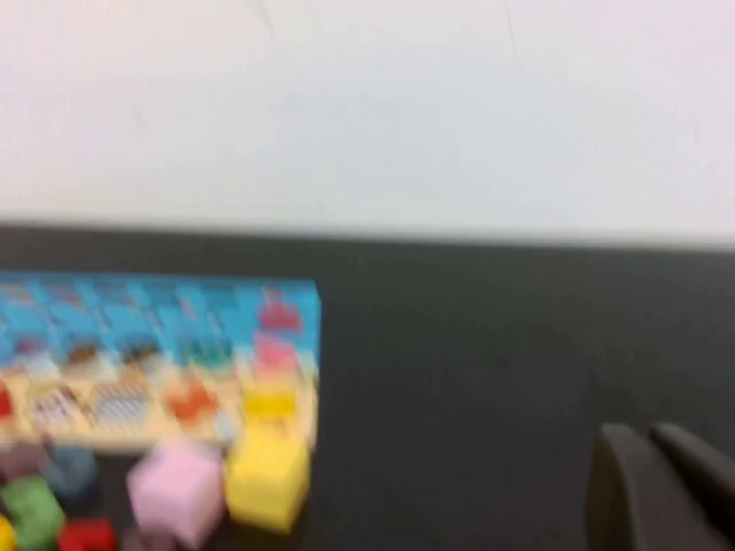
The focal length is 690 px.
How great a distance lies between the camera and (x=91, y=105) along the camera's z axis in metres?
0.641

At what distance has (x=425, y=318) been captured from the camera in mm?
584

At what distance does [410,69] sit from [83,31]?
289 millimetres

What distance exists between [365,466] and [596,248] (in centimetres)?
40.3

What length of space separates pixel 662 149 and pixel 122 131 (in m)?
0.523

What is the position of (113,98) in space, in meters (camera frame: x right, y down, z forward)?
(-0.224, -0.170, 0.639)

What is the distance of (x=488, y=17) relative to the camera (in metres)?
0.616

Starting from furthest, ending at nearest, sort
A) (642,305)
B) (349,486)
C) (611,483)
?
(642,305) → (349,486) → (611,483)

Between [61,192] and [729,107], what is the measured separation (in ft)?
2.137

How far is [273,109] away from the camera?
2.137 ft

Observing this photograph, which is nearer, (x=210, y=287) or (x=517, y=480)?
(x=517, y=480)

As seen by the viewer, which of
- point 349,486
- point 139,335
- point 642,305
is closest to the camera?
point 349,486

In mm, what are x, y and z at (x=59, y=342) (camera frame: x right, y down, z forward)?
(-219, 43, 511)

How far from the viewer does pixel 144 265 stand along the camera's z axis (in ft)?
2.016

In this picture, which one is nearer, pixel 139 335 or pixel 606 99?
pixel 139 335

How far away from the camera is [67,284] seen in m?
0.578

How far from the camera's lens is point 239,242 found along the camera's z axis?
0.664 meters

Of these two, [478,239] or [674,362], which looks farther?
[478,239]

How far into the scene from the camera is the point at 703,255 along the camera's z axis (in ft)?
2.391

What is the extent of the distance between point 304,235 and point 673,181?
379 mm

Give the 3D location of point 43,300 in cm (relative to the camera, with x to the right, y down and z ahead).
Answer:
(-25.0, 1.3, 55.5)

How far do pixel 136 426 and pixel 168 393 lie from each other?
3.6cm

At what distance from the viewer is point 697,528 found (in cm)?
8.0
